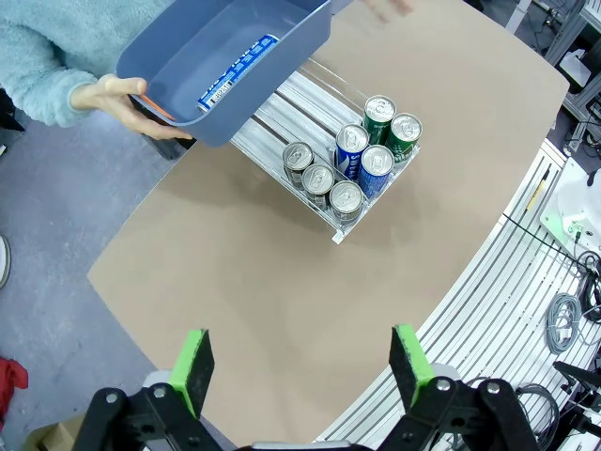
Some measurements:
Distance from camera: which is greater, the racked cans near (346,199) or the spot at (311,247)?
the spot at (311,247)

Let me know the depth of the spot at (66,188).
169.0 centimeters

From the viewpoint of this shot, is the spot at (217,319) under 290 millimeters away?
no

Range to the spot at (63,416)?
140.3 centimeters

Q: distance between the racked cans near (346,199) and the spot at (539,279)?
58.6 centimeters

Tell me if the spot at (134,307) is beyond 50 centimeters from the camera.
yes

